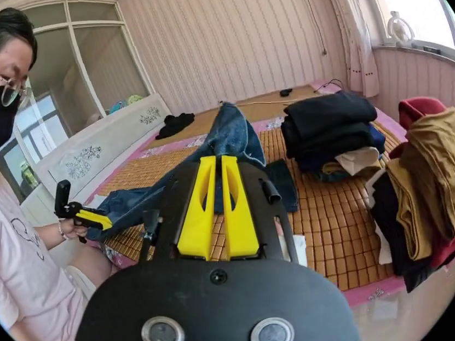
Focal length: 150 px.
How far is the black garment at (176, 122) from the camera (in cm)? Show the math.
Physical size ≈ 43.0 cm
Edge pixels: (161, 128), (194, 117)
Size in pixels = sqrt((194 - 161)^2 + (128 - 117)^2) = 35 px
Depth = focal length * physical size / size in pixels = 150 * 43.0 / 35 = 184.3 cm
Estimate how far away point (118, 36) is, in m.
1.53
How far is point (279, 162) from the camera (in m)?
0.59
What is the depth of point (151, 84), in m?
2.02
